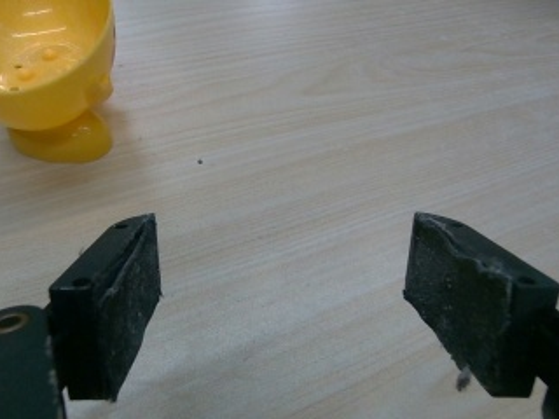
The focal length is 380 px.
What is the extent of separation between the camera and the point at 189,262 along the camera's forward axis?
0.16 m

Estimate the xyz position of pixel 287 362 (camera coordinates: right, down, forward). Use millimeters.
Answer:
(3, 55, 138)

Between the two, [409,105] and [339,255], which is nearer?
[339,255]

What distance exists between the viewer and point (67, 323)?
63 mm

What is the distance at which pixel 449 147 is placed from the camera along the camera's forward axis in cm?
23.4

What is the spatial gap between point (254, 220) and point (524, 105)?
0.23 m

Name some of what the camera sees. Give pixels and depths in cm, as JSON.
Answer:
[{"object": "yellow cup", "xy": [28, 70], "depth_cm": 18.7}]

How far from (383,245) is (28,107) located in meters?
0.16

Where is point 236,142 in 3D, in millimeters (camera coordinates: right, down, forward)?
(-24, -37, 208)

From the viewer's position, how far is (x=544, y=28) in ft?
1.23

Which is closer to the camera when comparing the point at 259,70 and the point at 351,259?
the point at 351,259

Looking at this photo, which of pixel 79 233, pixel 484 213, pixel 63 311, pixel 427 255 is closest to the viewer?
pixel 63 311

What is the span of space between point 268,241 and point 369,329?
5.5cm

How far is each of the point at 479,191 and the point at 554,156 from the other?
71 millimetres

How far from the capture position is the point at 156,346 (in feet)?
0.44

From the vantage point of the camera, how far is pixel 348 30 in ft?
1.03

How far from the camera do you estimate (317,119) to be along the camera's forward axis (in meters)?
0.23

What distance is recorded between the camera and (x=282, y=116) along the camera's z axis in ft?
0.75
